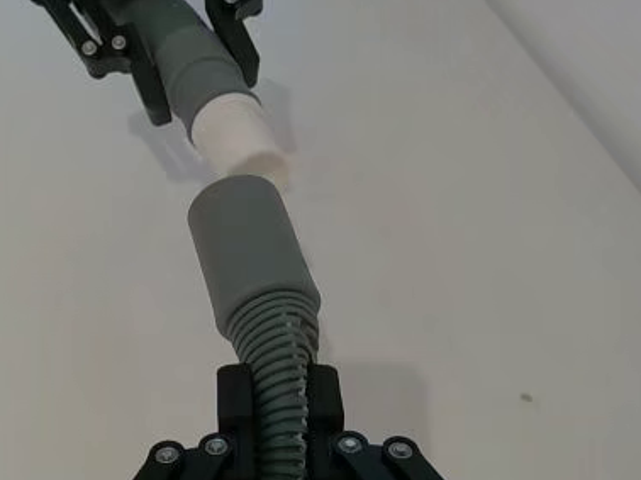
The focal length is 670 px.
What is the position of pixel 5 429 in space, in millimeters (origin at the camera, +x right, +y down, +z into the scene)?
(-139, 83, 275)

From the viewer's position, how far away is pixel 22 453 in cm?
26.9

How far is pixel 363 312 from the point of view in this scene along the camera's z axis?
372 millimetres

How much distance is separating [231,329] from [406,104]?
34.7 cm

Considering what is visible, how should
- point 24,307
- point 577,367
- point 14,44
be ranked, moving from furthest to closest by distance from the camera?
point 14,44
point 577,367
point 24,307

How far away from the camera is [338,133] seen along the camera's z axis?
46.2 cm

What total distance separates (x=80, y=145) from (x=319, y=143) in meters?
0.154

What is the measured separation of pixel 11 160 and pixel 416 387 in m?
0.263

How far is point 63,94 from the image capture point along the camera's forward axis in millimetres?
424

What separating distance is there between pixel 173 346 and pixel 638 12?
0.388 m

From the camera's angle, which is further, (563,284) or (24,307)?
(563,284)

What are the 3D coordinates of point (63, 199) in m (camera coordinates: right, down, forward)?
(-0.145, -0.023, 0.366)

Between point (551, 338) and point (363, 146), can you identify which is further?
point (363, 146)

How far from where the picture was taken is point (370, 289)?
0.383 m

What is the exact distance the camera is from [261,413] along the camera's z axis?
0.530ft

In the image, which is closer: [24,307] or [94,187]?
[24,307]

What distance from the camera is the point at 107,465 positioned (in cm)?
27.5

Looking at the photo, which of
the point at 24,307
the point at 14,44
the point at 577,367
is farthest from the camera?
the point at 14,44

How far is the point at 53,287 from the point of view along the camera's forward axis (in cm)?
32.7

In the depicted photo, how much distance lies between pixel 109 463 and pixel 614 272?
0.313 metres

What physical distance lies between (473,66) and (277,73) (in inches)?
5.90

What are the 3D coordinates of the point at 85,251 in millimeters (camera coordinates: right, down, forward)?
(-125, 6, 345)

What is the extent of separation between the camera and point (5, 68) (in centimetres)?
42.9
